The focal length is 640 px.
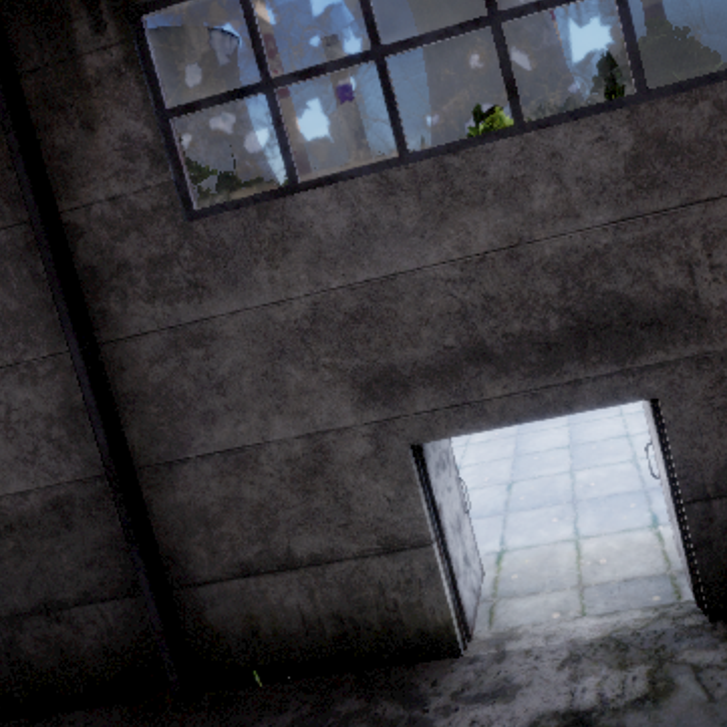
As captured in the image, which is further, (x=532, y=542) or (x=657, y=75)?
(x=657, y=75)

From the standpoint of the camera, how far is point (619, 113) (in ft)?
16.6

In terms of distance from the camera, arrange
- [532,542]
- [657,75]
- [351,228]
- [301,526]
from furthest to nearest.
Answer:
[657,75]
[532,542]
[301,526]
[351,228]

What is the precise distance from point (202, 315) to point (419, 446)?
2.50m

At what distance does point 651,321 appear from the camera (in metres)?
5.44

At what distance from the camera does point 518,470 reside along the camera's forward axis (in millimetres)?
10809

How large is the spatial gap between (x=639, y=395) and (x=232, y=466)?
13.3 ft

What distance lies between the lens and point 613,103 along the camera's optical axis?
509 centimetres

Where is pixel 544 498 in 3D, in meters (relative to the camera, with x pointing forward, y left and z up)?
(9.59, -2.72, -1.93)

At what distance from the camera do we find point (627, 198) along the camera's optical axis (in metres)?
5.22

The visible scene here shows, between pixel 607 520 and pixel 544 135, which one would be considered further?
pixel 607 520

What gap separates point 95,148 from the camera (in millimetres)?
6539

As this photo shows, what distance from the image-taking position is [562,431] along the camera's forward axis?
1177 cm

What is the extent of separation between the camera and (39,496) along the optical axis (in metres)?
7.76

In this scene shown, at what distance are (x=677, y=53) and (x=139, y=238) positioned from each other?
24162 millimetres

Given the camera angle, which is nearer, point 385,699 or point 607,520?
point 385,699

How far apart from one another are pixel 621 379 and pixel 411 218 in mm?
2420

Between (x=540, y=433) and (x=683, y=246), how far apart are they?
23.7ft

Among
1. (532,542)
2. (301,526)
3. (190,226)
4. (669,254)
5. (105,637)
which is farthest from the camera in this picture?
(532,542)

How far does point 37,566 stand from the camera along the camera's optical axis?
800 cm

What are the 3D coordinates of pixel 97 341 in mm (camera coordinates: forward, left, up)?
(7084, 2608, 301)

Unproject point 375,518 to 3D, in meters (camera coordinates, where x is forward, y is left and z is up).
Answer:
(6.72, -0.18, -1.46)

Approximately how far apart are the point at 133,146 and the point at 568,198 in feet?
13.8
